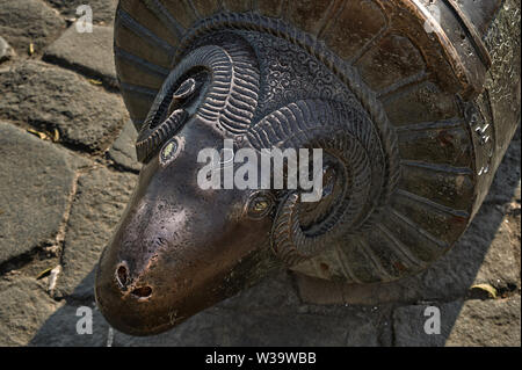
the engraved spiral horn at [339, 173] range from camera ... 969 mm
the engraved spiral horn at [339, 173] real width ... 163 mm
